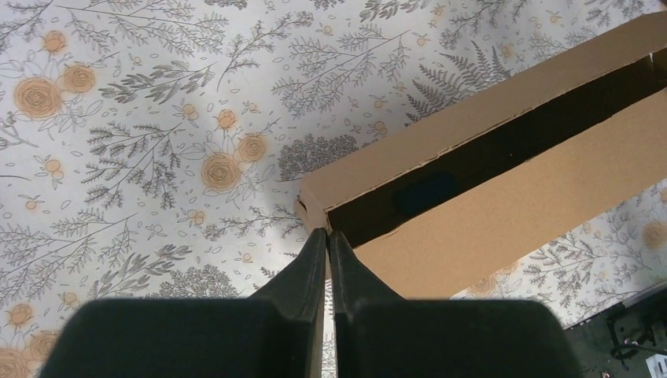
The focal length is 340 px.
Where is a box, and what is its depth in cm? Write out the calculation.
Location: (568, 175)
Endpoints: (474, 96), (544, 243)
Size in the image = √((544 − 474)² + (243 − 96)²) = 163 px
Physical size ≈ 9.8 cm
Depth = focal length × physical size / size in the image = 340 × 9.8 / 163 = 20.4 cm
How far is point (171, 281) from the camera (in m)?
0.348
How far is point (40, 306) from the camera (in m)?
0.328
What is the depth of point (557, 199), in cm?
19.9
